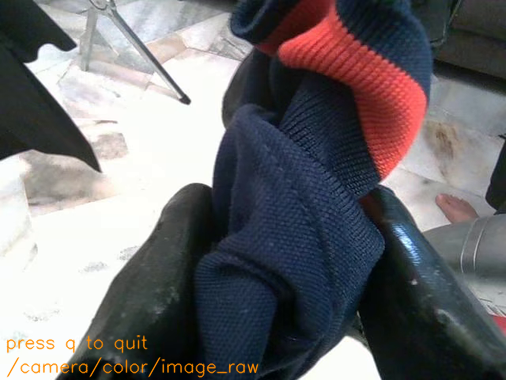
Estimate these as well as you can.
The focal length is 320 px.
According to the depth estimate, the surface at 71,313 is twenty-nine inches from the camera.
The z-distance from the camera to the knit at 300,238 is two inches.
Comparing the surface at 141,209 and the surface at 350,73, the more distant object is the surface at 141,209.
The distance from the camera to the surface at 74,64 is forty-five inches.
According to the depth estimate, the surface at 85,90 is forty-two inches from the camera.
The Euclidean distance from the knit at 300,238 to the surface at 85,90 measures forty-eight inches.
